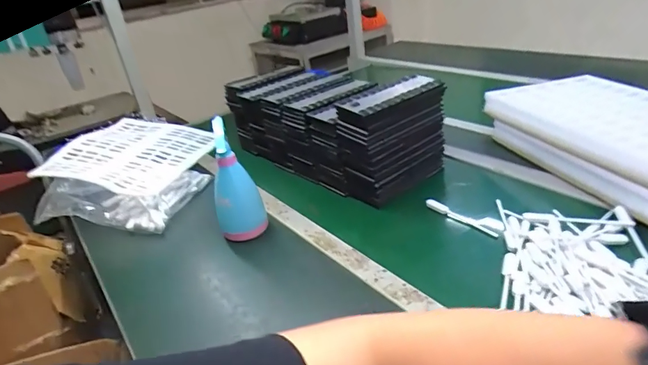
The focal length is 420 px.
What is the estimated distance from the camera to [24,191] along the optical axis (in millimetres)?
1307

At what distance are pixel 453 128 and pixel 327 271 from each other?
513 millimetres

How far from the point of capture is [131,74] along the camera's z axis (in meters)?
1.312

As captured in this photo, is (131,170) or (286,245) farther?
(131,170)

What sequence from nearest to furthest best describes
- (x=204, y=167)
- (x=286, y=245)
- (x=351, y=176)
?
(x=286, y=245) → (x=351, y=176) → (x=204, y=167)

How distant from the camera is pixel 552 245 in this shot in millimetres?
582

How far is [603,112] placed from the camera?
76.9cm

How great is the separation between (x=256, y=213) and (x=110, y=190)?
0.323 metres

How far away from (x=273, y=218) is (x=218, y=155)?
0.176 m

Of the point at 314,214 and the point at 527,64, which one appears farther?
the point at 527,64

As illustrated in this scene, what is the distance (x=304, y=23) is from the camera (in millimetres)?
2289

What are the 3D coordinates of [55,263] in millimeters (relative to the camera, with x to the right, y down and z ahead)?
(-605, 182, 948)

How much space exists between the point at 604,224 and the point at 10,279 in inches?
41.14

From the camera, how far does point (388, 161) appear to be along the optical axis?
0.732 meters

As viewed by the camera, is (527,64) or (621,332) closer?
(621,332)

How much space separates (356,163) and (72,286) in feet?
2.323

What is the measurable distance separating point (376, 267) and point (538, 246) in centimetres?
23.0

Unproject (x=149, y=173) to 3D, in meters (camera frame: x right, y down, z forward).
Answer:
(-0.363, -0.019, 0.874)

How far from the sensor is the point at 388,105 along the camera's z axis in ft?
2.302

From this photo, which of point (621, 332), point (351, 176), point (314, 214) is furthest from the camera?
point (314, 214)

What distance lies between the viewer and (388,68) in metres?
1.608

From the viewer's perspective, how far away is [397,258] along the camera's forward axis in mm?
660

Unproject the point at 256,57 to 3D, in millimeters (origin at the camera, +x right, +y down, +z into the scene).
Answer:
(-398, -739, 2478)
